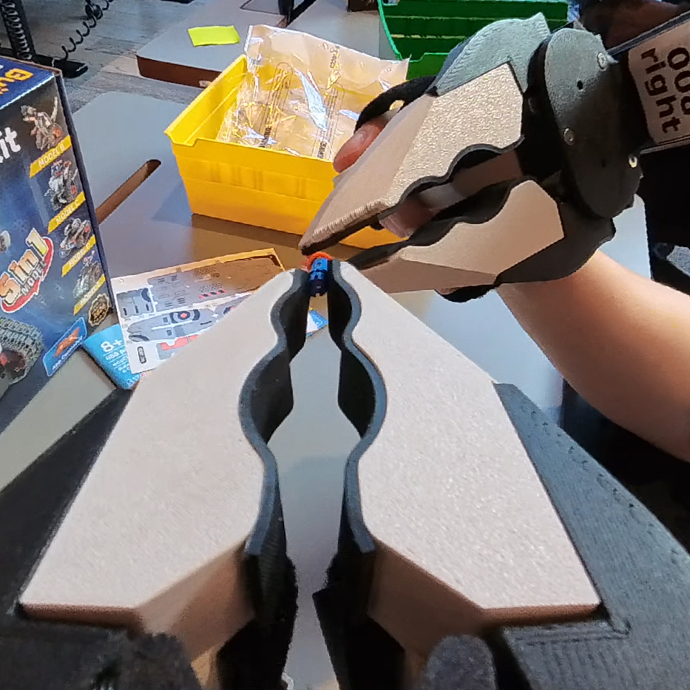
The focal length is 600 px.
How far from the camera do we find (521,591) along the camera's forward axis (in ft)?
0.222

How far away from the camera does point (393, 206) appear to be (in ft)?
0.561

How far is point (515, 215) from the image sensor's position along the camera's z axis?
203 millimetres

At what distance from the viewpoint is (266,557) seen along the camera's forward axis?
72 millimetres

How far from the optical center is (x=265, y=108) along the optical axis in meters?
0.646

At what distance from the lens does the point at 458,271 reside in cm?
18.8

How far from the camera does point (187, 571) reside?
0.068 meters

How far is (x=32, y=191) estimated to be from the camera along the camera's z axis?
0.397 metres

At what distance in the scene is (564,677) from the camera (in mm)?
60
